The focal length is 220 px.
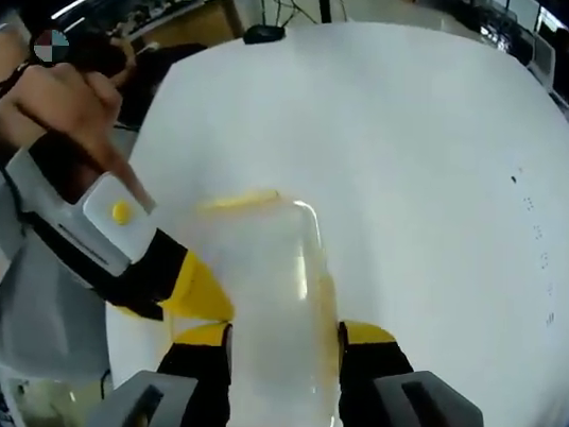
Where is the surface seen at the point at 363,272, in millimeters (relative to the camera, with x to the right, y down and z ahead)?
(71, 52, 188)

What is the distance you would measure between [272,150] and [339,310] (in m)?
0.187

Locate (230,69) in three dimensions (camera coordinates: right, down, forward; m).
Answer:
(-0.102, -0.277, 0.360)

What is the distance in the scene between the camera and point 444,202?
19.7 cm

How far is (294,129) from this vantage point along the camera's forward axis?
0.264 meters

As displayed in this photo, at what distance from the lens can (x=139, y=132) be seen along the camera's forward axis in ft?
1.113

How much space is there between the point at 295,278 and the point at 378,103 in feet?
0.822

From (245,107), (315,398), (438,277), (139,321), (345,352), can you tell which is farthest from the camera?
(245,107)

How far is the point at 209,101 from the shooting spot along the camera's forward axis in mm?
325

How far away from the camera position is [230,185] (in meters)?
0.247

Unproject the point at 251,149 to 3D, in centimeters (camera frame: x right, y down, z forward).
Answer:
(-4.0, -7.8, 26.3)

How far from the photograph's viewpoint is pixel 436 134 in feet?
0.756

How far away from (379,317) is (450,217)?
0.418ft

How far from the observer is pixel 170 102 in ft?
1.166

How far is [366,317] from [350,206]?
0.346 feet

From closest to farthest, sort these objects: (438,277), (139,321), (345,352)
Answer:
(345,352) < (438,277) < (139,321)

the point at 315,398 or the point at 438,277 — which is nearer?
the point at 315,398

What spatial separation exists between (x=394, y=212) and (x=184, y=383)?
0.214m

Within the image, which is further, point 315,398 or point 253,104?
point 253,104

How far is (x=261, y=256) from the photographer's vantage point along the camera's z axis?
0.210 m

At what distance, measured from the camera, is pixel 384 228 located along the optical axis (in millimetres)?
199

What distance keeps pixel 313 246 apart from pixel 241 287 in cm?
7.8

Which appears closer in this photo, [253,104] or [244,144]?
[244,144]
